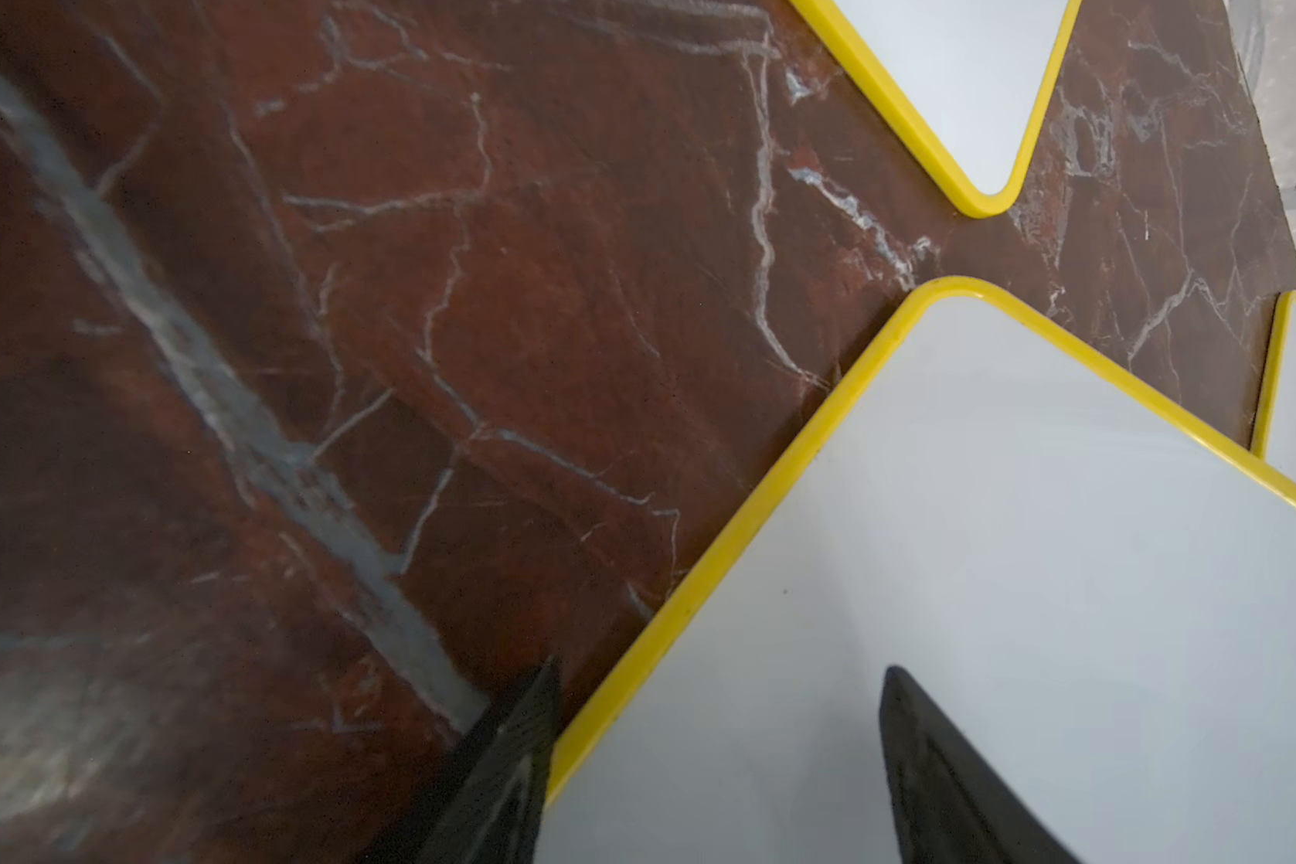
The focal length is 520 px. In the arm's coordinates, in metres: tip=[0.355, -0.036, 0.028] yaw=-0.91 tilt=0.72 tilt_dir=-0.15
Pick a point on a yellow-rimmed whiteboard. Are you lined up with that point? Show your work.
Yellow-rimmed whiteboard: at (943, 18)
Spot straight below the gripper: (679, 660)
Gap right in the image ≈ 0.085 m
Gap up in the image ≈ 0.155 m
Image right, in the arm's axes = (cos(yaw), sin(yaw)) = (cos(-0.91), sin(-0.91)) = (0.614, -0.790)
Image up, in the arm's axes = (-sin(yaw), cos(yaw)) = (0.790, 0.614)
Move = gap right × image right + gap up × image up = 0.085 × (0.614, -0.790) + 0.155 × (0.790, 0.614) = (0.175, 0.028) m
Target = tip + move = (0.355, -0.036) + (0.175, 0.028) = (0.530, -0.008) m
Length of the move = √(0.175² + 0.028²) = 0.177 m
Lined up (within 0.02 m)? 0.177 ≥ 0.02, so no
